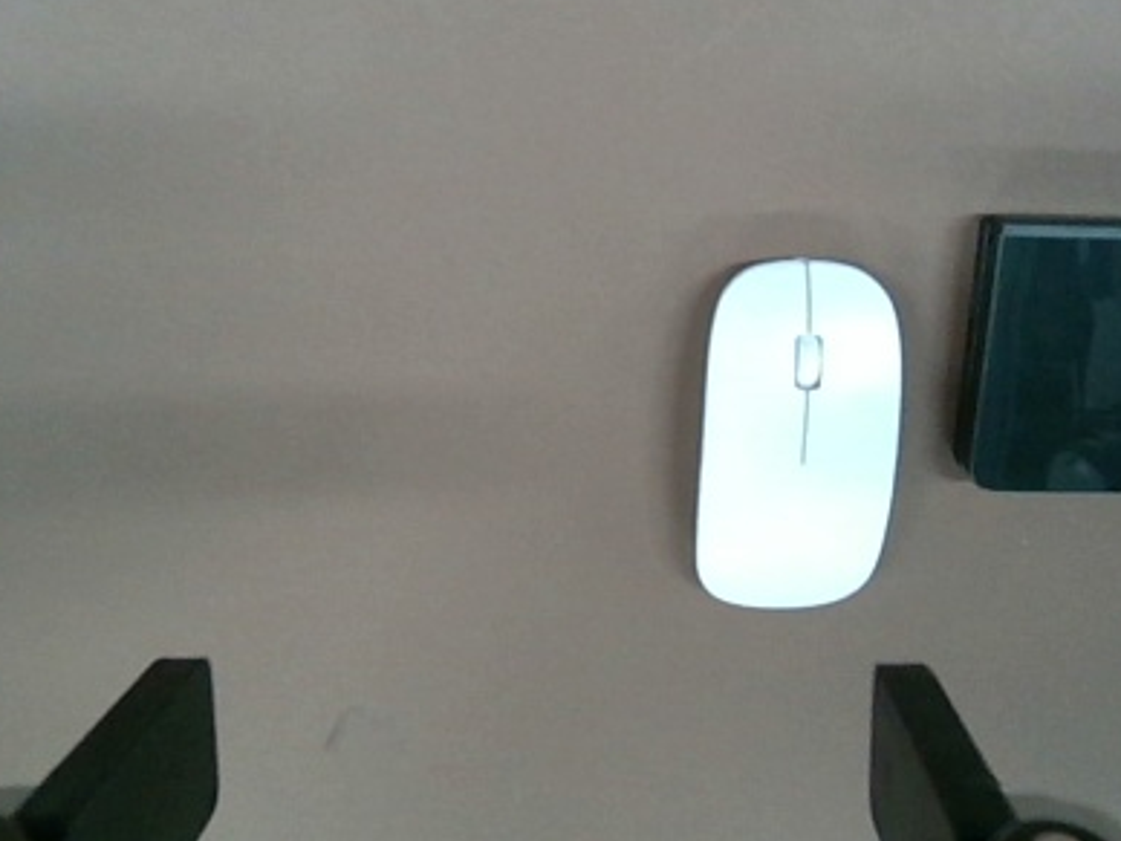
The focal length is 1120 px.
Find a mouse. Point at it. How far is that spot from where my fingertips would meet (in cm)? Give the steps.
Where the fingertips would meet: at (542, 725), depth ≈ 16.4 cm
Mouse: at (807, 359), depth ≈ 31.7 cm
Forward = object depth − fingertip depth = 31.7 − 16.4 = 15.3 cm
Right of the fingertips ≈ 6.5 cm
Down from the fingertips ≈ -4.6 cm
Total distance = √(forward² + right² + down²) = √(15.3² + 6.5² + (-4.6)²) = 17.2 cm
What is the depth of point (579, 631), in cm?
36.4
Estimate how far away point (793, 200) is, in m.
0.327
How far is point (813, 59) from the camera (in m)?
0.316
